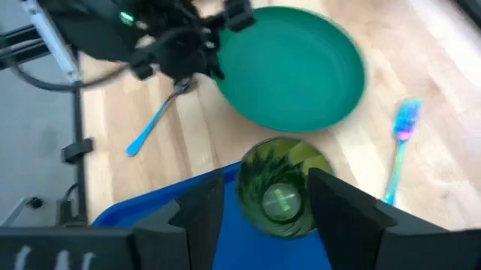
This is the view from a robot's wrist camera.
The side offset from the fingertips to the slender iridescent light-blue metal fork at (408, 115) works out to 24.4 centimeters to the right.
The slender iridescent light-blue metal fork at (408, 115) lies ahead of the gripper tips, along the gripper axis, by 26.2 centimeters.
